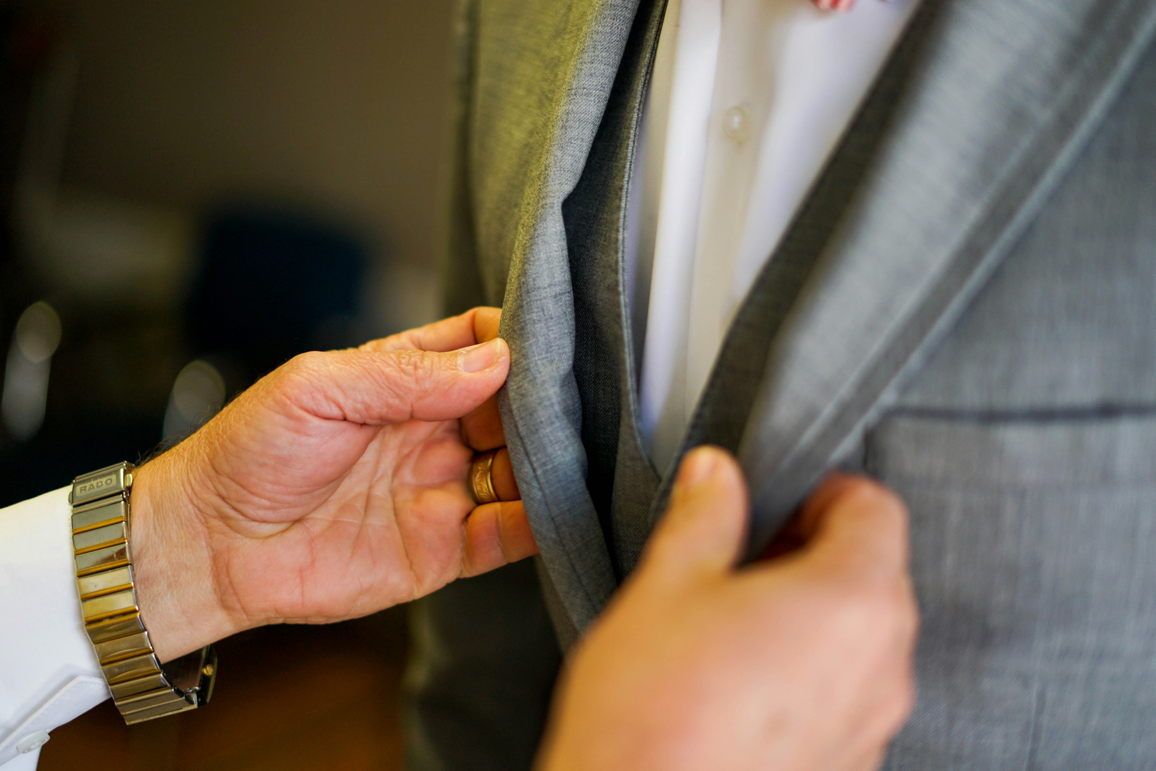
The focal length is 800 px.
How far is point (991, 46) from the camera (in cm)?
13.0
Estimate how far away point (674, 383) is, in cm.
18.3
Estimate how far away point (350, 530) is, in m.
0.24
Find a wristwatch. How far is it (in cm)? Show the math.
Position in the image: (121, 607)
Edges: (82, 475), (163, 716)
Size in pixels = sqrt((163 - 82)**2 + (716 - 475)**2) = 254 px
True size ~ 7.0 cm
Depth = focal length * true size / size in pixels = 800 * 7.0 / 254 = 22.0 cm
